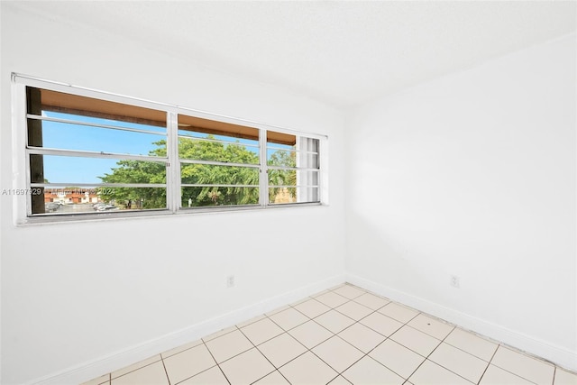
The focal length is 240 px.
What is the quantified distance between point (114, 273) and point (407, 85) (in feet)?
10.8

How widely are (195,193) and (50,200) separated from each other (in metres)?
1.01

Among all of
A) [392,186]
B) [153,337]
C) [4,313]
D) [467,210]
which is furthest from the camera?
[392,186]

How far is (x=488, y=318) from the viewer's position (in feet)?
7.37

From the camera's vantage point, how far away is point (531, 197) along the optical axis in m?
2.01

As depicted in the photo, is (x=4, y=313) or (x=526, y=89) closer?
(x=4, y=313)

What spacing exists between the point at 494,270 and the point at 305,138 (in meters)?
2.49

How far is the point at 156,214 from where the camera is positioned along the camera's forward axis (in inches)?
82.2

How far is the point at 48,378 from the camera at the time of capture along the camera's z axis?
1.63m

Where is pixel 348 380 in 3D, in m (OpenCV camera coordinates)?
(0.43, 1.33, 1.74)

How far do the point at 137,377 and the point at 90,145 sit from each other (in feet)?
5.72

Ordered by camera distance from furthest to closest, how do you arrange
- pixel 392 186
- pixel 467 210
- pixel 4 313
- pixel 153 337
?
pixel 392 186, pixel 467 210, pixel 153 337, pixel 4 313

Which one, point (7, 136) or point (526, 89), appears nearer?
point (7, 136)

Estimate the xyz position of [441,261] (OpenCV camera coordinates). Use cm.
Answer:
(160, 72, 255)

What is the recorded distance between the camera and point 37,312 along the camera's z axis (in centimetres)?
160

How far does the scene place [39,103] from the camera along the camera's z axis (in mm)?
1715

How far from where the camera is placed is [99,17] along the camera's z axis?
1.65 m

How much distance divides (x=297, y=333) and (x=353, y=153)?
2.33 m

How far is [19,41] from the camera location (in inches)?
60.7

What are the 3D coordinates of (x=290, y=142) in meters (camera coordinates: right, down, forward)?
(0.03, -0.65, 3.21)

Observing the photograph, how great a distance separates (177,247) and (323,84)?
7.24 feet

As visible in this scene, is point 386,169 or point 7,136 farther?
point 386,169

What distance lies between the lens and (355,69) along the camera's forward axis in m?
2.36
